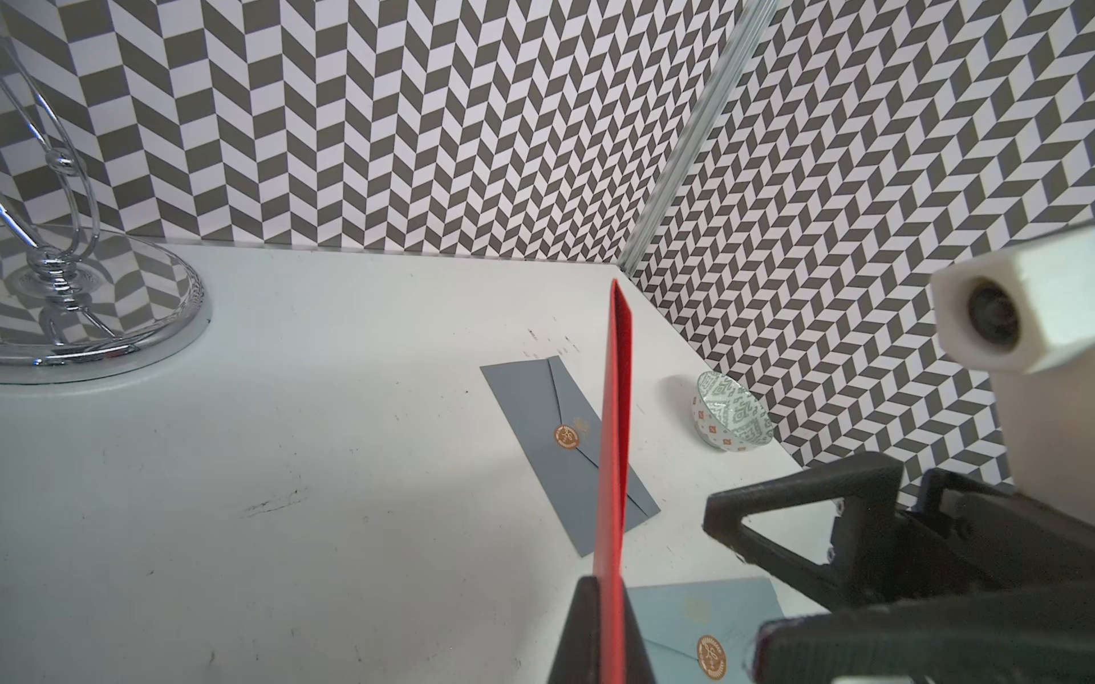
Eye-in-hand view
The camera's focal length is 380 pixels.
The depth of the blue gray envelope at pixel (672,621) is 13.0 in.
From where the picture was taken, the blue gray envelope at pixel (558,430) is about 16.6 in away.
